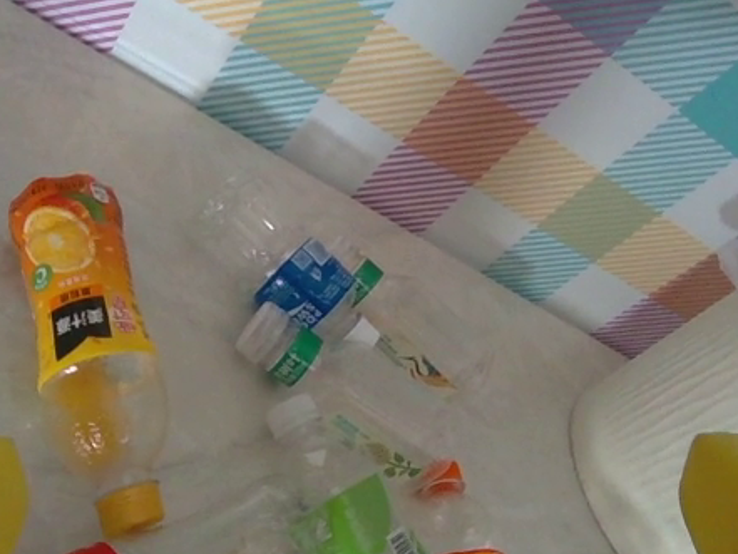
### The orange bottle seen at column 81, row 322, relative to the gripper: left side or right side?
left

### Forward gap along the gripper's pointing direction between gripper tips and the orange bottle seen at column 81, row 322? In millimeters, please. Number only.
218

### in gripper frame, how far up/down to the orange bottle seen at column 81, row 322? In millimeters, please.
down: 125

